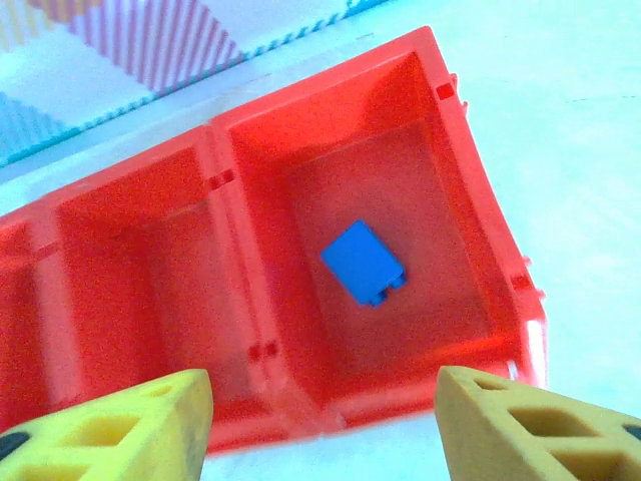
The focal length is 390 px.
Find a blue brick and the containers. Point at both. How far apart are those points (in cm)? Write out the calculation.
Blue brick: at (363, 263), depth ≈ 22.0 cm
Containers: at (250, 251), depth ≈ 19.3 cm
Gap across the image ≈ 5.9 cm
Depth gap = 22.0 - 19.3 = 2.7 cm
Total distance = √(gap across the image² + depth gap²) = √(5.9² + 2.7²) = 6.5 cm
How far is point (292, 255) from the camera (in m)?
0.238
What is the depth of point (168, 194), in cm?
26.3
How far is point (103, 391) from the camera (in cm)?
22.7
